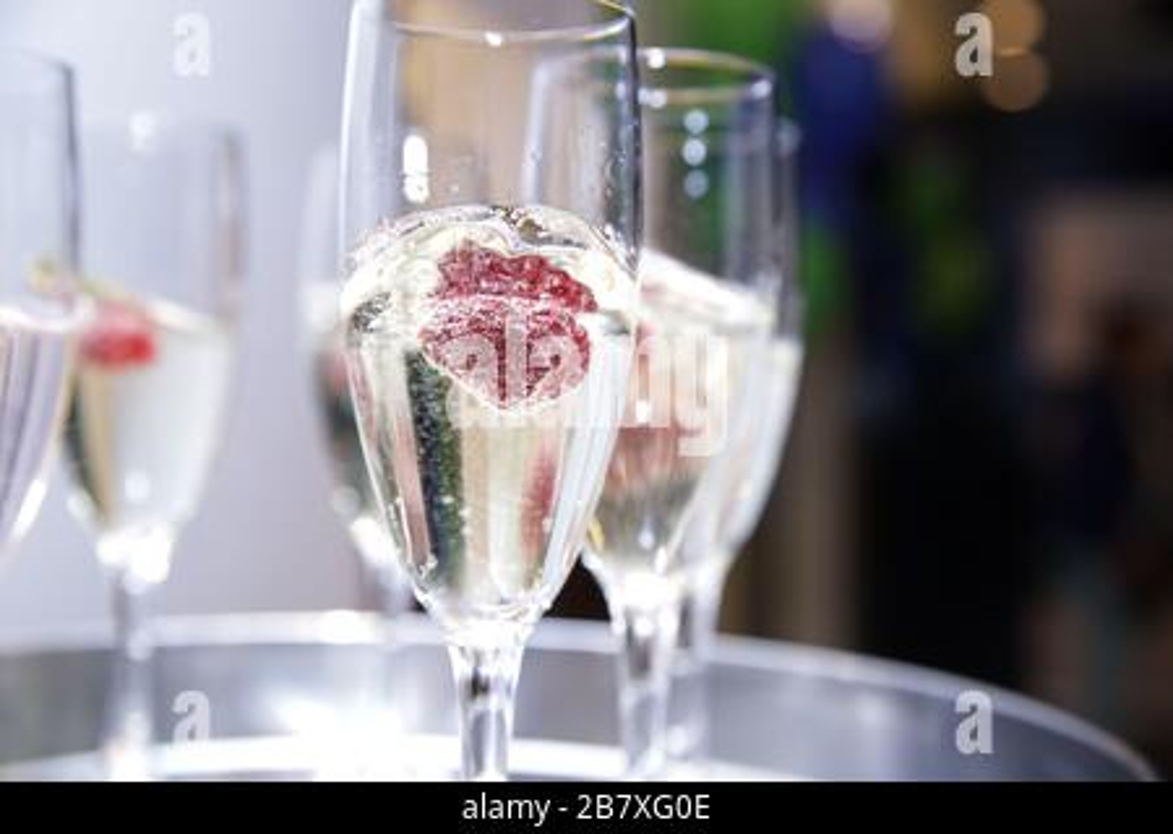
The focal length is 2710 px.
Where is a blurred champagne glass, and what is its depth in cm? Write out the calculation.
Pixel: (684, 353)
Opposite edges: (632, 775), (725, 56)
Apparent span = sqrt((725 - 632)**2 + (775 - 56)**2) = 725 px
Real span ~ 16.5 cm
Distance = focal length * real span / apparent span = 2710 * 16.5 / 725 = 61.7 cm
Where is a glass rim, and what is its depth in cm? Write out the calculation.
Pixel: (162, 129)
Opposite edges: (82, 126), (235, 129)
Apparent span = sqrt((235 - 82)**2 + (129 - 126)**2) = 153 px
Real span ~ 4.0 cm
Distance = focal length * real span / apparent span = 2710 * 4.0 / 153 = 70.8 cm
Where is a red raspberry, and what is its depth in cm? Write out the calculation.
Pixel: (509, 327)
Opposite edges: (439, 287), (585, 368)
Apparent span = sqrt((585 - 439)**2 + (368 - 287)**2) = 167 px
Real span ~ 3.1 cm
Distance = focal length * real span / apparent span = 2710 * 3.1 / 167 = 50.3 cm
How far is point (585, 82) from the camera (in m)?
0.531
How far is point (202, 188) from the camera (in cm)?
71.9
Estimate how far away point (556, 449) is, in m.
0.513
